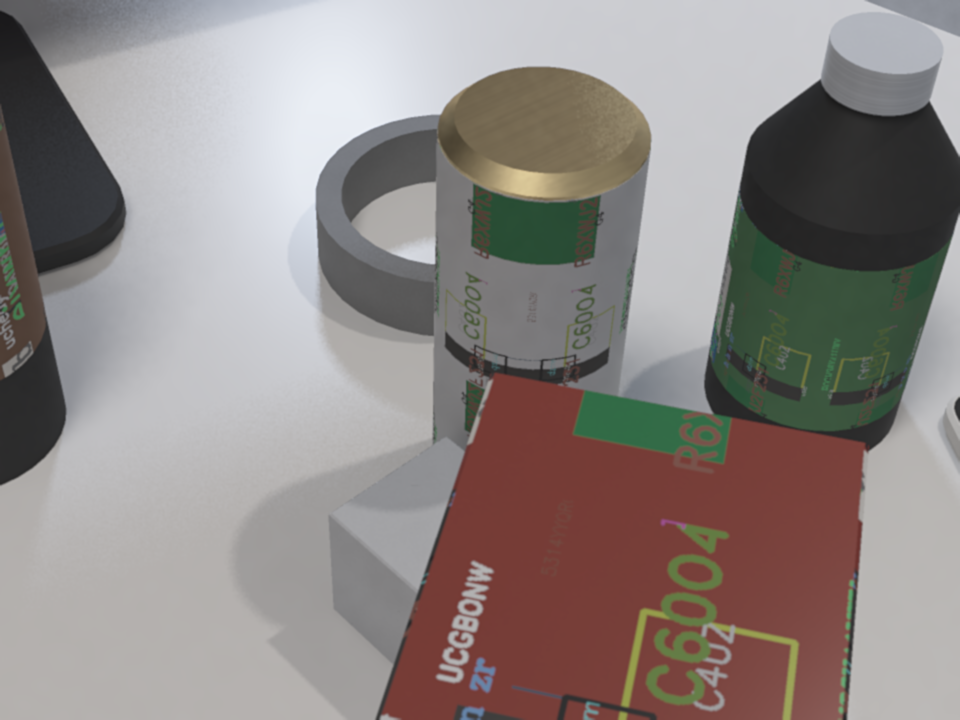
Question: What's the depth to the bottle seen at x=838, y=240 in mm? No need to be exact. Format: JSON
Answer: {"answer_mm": 424}

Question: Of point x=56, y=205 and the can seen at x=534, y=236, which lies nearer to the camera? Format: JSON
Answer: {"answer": "can seen at x=534, y=236"}

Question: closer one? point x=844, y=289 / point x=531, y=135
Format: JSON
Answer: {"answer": "point x=531, y=135"}

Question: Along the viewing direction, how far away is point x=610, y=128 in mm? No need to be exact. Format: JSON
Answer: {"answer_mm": 381}

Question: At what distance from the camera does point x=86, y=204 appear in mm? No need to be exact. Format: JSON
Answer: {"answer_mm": 549}

